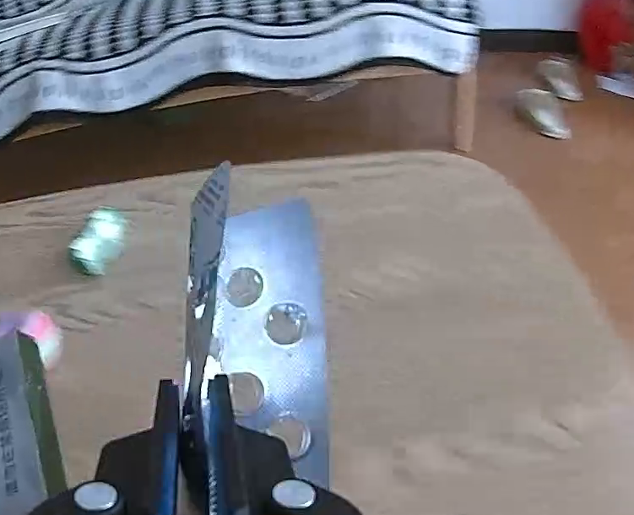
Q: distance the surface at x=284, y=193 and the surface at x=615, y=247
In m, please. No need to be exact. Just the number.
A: 1.00
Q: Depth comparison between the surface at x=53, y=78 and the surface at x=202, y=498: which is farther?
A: surface at x=53, y=78
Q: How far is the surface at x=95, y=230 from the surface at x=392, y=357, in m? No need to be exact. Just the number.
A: 0.32
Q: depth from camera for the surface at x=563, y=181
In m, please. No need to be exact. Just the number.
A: 1.37
